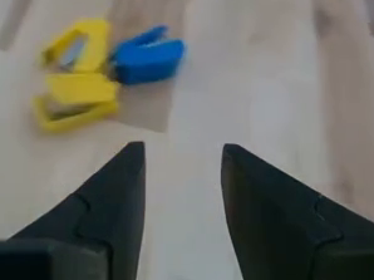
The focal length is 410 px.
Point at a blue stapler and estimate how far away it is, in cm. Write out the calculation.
Position in the image: (148, 59)
Opposite edges: (137, 34), (157, 80)
Apparent span = √((157 - 137)² + (80 - 34)²) = 50 px
Actual span ≈ 2.7 cm
Distance from the camera = focal length · actual span / apparent span = 410 · 2.7 / 50 = 22.1 cm
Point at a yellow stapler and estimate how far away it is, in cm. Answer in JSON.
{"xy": [76, 79], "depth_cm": 19.4}
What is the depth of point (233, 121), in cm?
21.9
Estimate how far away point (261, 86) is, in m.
0.237
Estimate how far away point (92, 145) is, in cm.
19.6
